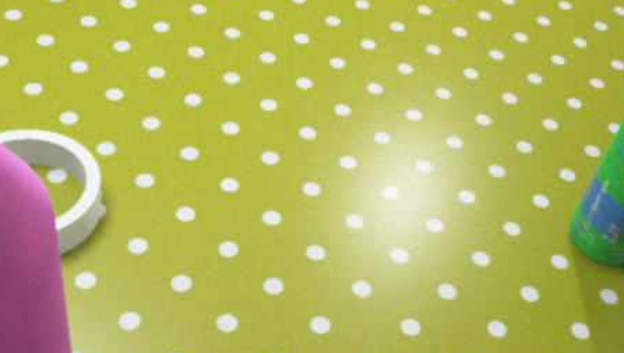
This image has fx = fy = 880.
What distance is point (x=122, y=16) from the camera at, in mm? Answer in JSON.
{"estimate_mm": 718}

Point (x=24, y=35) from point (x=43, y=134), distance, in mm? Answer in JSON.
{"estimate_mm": 138}

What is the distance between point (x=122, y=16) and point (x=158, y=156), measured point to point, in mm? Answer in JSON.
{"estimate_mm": 162}

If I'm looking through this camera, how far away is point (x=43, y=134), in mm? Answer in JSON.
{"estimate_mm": 582}

